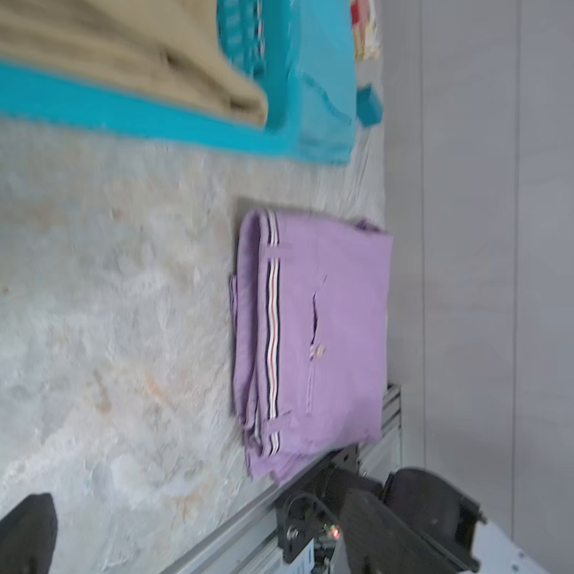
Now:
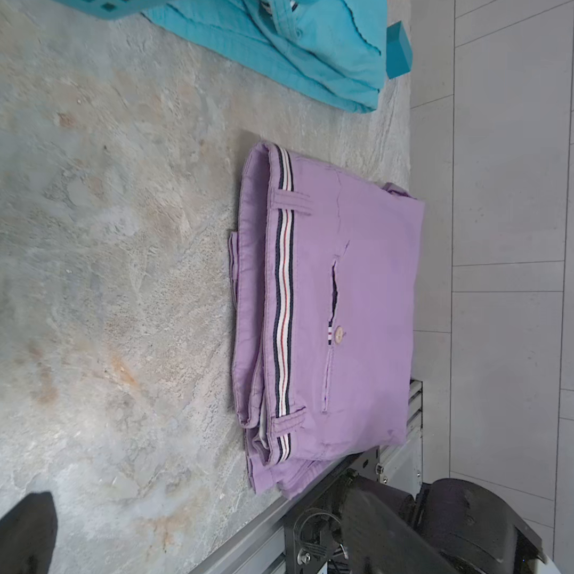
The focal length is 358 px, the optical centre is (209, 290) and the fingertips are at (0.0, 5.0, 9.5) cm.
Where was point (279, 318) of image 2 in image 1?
[269, 342]
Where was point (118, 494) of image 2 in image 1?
[151, 478]
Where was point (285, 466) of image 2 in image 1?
[276, 459]
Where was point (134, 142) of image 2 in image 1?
[161, 220]
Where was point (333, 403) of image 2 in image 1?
[315, 407]
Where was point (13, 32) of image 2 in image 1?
[84, 161]
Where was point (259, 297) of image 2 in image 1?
[253, 327]
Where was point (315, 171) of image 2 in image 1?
[297, 225]
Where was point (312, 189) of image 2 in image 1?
[294, 240]
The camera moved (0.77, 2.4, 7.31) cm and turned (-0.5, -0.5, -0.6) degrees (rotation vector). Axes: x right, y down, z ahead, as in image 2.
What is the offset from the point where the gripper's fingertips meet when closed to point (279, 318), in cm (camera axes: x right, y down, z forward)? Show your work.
In image 1: (269, 342)
Lens distortion: small, but non-square pixels can throw off triangulation
Depth by eye ~ 26.4 cm
Right of the camera ~ 5.1 cm
Down from the camera ~ 1.9 cm
Offset = (right, down, depth) - fingertips = (5.1, 1.9, 26.4) - (0.0, 5.0, 9.5) = (5.1, -3.1, 16.9) cm
Is that point where the fingertips would close? no
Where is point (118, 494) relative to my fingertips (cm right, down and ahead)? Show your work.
In image 1: (151, 478)
Lens distortion: small
Corrected for the turn = (151, 478) rotated by (0.5, 0.5, 0.6) degrees = (153, 473)
Disparity in x = 153 - 118 = 35 px
Pixels from centre = 153 - 209 = -56 px
Depth = (focal length * move right - pixels from centre * move ahead) / disparity = (358 * 0.77 - (-56) * 7.31) / 35 = (275.66 - (-409.36)) / 35 = 685.02 / 35 = 19.6 cm
Right of the camera ~ -5.0 cm
Down from the camera ~ 10.4 cm
Offset = (right, down, depth) - fingertips = (-5.0, 10.4, 19.6) - (0.0, 5.0, 9.5) = (-5.0, 5.4, 10.1) cm
Is that point where the fingertips would close? no
